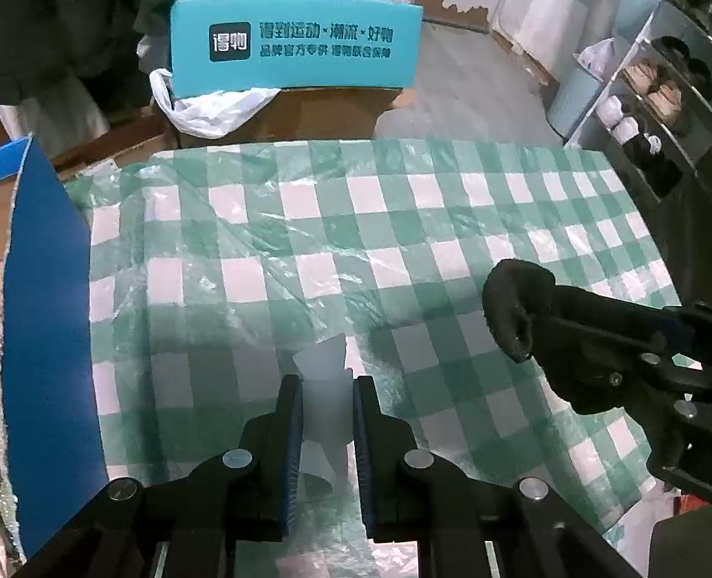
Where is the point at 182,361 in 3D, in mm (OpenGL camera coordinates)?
(-108, -46, -218)

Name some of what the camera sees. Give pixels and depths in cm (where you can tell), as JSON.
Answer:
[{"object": "teal box", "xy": [295, 42], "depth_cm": 40.7}, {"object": "white plastic bag", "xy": [208, 110], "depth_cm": 41.7}, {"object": "shoe rack", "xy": [697, 75]}, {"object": "green-and-white checked cloth", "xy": [388, 218], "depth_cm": 32.2}]

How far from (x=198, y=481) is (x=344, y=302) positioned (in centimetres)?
21.6

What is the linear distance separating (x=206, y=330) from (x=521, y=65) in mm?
1802

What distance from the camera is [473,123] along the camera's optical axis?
105.6cm

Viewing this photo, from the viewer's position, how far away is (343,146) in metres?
0.323

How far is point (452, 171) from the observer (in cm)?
35.5

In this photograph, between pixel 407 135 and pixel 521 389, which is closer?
pixel 521 389

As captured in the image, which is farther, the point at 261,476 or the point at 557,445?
the point at 557,445

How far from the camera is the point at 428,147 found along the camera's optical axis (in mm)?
350

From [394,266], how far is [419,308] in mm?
39

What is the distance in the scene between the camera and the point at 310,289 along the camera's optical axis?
27.7 cm

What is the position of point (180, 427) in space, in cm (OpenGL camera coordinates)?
(-10.4, -8.4, -19.8)

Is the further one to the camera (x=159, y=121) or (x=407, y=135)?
(x=407, y=135)

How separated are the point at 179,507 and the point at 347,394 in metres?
0.074

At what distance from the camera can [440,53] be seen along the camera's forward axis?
1.260 meters

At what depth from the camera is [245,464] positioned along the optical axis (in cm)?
7.5

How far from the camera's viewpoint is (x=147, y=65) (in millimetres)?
459
